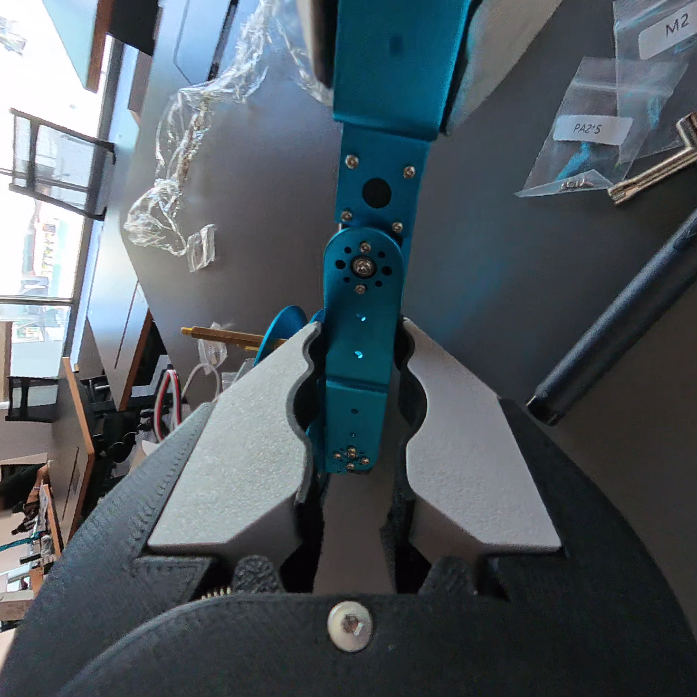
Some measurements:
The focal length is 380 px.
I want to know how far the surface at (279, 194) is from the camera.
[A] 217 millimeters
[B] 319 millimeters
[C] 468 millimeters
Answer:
[B]
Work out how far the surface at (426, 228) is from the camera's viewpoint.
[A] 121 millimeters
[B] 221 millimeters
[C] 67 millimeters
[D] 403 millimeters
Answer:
[B]
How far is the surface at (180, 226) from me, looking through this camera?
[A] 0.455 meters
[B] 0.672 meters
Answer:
[A]
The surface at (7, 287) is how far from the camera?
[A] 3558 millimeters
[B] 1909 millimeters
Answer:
[A]
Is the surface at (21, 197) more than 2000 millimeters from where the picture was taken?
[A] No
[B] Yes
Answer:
[B]
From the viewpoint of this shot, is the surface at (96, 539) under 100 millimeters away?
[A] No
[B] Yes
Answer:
[B]
